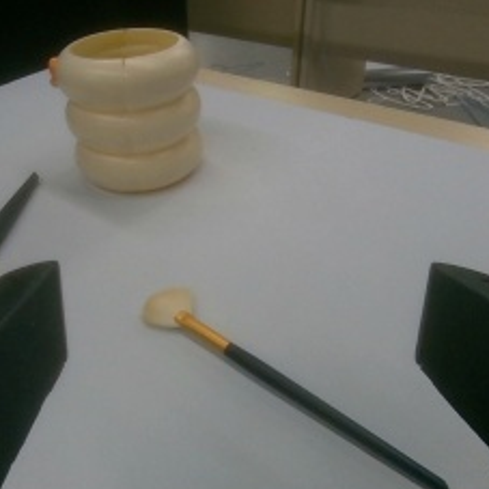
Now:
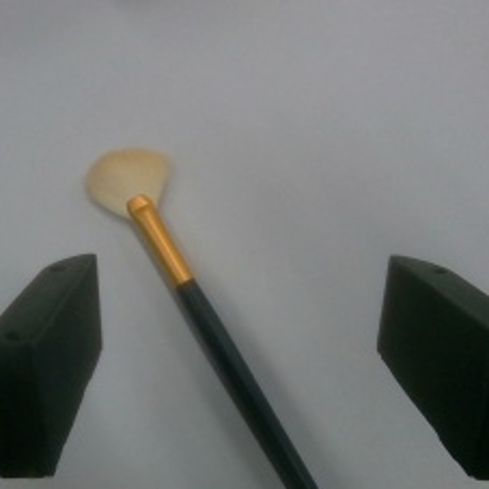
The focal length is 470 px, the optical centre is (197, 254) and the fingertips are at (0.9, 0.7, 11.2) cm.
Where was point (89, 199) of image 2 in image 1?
[147, 324]
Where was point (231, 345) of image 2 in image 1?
[277, 374]
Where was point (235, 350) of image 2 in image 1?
[282, 376]
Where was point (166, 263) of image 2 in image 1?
[211, 340]
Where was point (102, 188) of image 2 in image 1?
[154, 314]
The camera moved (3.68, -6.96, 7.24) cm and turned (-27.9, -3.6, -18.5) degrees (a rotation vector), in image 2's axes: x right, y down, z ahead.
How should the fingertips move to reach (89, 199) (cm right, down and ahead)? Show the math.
Match in image 1: (147, 324)
Lens distortion: small
Corrected for the turn = (147, 324) rotated by (27.9, 3.6, 18.5) degrees = (193, 76)
Parallax in y = 76 - 199 = -123 px
Pixels from centre = 76 - 254 = -178 px
Depth = (focal length * move down - pixels from centre * move ahead) / parallax = (470 * (-6.96) - (-178) * 7.24) / (-123) = (-3271.2 - (-1288.72)) / (-123) = -1982.48 / (-123) = 16.1 cm
Right of the camera = (x - centre x) * depth / focal length = (89 - 197) * 16.1 / 470 = -3.7 cm
Down from the camera = (y - centre y) * depth / focal length = (199 - 254) * 16.1 / 470 = -1.9 cm
Offset = (right, down, depth) - fingertips = (-3.7, -1.9, 16.1) - (0.9, 0.7, 11.2) = (-4.6, -2.6, 4.9) cm
Would closing now pinch that exact spot? no
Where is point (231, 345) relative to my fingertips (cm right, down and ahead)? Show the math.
Match in image 1: (277, 374)
Lens distortion: small
Corrected for the turn = (277, 374) rotated by (27.9, 3.6, 18.5) degrees = (301, 169)
Parallax in y = 169 - 345 = -176 px
Pixels from centre = 169 - 254 = -85 px
Depth = (focal length * move down - pixels from centre * move ahead) / parallax = (470 * (-6.96) - (-85) * 7.24) / (-176) = (-3271.2 - (-615.4)) / (-176) = -2655.8 / (-176) = 15.1 cm
Right of the camera = (x - centre x) * depth / focal length = (231 - 197) * 15.1 / 470 = 1.1 cm
Down from the camera = (y - centre y) * depth / focal length = (345 - 254) * 15.1 / 470 = 2.9 cm
Offset = (right, down, depth) - fingertips = (1.1, 2.9, 15.1) - (0.9, 0.7, 11.2) = (0.2, 2.2, 3.9) cm
Would closing now pinch that exact spot? no
